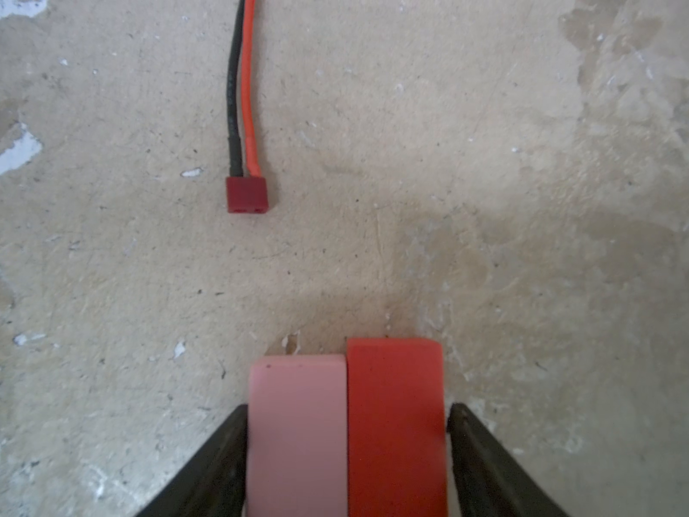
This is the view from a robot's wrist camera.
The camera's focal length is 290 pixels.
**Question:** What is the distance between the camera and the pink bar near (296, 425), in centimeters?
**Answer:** 8.7 centimeters.

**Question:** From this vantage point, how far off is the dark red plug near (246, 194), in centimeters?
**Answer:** 10.1 centimeters.

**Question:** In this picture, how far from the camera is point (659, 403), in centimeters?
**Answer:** 10.6 centimeters.

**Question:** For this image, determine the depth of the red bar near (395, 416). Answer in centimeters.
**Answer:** 8.8 centimeters.

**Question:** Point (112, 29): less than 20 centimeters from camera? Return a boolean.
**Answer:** True

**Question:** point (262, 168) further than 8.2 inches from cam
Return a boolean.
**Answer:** False

